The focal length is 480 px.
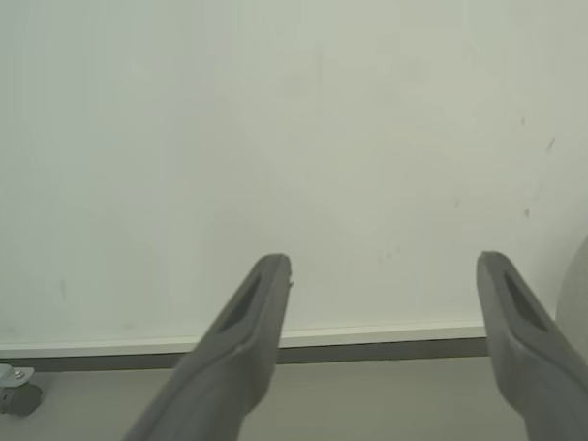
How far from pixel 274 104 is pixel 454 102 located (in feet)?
0.727

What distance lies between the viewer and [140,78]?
0.649 meters

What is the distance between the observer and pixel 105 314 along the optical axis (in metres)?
0.877

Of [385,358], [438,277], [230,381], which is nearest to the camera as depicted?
[230,381]

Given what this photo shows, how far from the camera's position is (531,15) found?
1.546 feet

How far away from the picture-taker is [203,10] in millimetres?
584

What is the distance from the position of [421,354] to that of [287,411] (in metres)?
0.230

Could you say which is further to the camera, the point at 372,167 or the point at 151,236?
the point at 151,236

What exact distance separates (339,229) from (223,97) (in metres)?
0.224

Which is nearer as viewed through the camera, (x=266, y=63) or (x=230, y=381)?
(x=230, y=381)

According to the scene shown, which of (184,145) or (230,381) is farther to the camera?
(184,145)

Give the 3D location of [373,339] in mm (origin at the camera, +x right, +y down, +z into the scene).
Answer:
(123, 188, 723)

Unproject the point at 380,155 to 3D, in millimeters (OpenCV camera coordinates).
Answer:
(109, -84, 596)

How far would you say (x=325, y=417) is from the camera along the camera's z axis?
69.7cm

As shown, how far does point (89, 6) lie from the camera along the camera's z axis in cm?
62.6

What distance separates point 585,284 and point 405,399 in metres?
0.375

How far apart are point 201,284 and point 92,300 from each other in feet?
0.698

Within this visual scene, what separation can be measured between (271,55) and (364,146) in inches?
5.94

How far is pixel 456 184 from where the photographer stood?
0.580m

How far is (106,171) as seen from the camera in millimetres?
732

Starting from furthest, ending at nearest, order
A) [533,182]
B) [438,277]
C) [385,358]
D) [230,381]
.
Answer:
[385,358], [438,277], [533,182], [230,381]

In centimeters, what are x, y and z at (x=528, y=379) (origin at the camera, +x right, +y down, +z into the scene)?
(3.8, 2.6, 6.9)

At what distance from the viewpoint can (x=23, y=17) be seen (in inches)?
25.93
